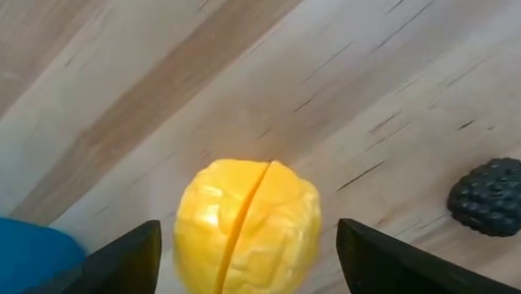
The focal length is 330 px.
Query: To line the ridged yellow lemon up vertically with the bumpy blackberry in the picture, must the ridged yellow lemon slide to the left?
Result: no
Query: Would the bumpy blackberry be in the half of this photo touching the neighbouring image if the neighbour went on the left?
Result: no
Query: If a printer prints this photo starting from its bottom edge, which of the bumpy blackberry or the ridged yellow lemon gets printed first?
Result: the ridged yellow lemon
